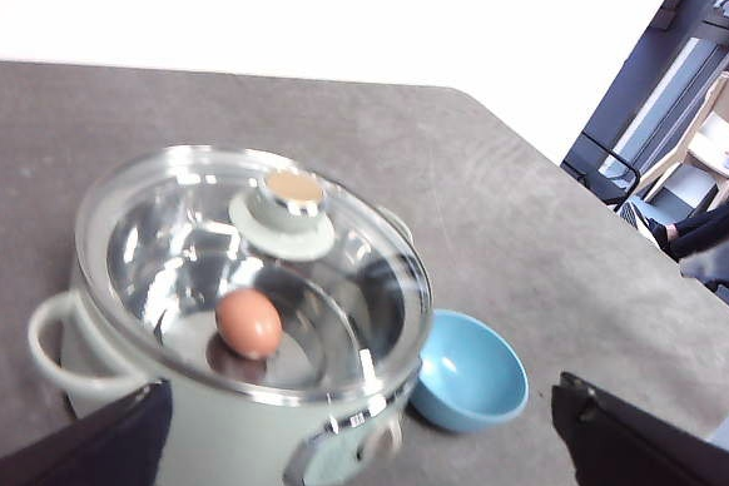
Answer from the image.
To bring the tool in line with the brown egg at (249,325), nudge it left.
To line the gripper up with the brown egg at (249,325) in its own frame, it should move 0.083 metres to the left and 0.103 metres down.
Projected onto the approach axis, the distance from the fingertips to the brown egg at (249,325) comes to 0.257 metres.
